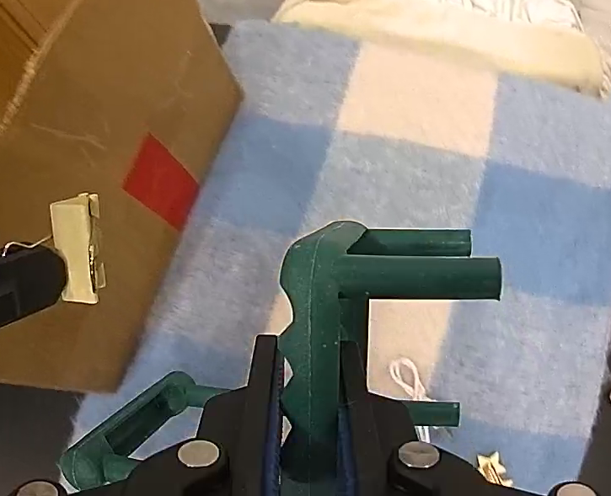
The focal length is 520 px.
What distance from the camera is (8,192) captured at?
9.07 inches

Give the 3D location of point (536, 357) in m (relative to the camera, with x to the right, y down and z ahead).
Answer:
(0.172, 0.083, 0.355)

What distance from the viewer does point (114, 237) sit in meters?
0.33

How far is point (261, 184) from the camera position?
0.43 meters

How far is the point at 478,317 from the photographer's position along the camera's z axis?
37.1 centimetres

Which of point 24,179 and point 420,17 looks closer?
point 24,179

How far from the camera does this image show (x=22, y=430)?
0.40 m

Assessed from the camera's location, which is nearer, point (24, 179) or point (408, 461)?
point (408, 461)

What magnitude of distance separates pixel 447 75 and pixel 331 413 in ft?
1.30

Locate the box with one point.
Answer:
[19,193]

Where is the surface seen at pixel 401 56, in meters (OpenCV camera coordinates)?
(0.088, -0.174, 0.444)

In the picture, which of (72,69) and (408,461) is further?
(72,69)

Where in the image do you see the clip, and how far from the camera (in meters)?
[77,247], 0.150 meters

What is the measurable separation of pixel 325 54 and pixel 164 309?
0.878ft

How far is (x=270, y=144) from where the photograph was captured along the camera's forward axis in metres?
0.44

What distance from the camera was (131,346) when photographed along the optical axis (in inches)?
15.60

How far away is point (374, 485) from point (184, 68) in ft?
1.08

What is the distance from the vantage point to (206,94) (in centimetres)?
38.7

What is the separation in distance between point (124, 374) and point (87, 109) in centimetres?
22.2
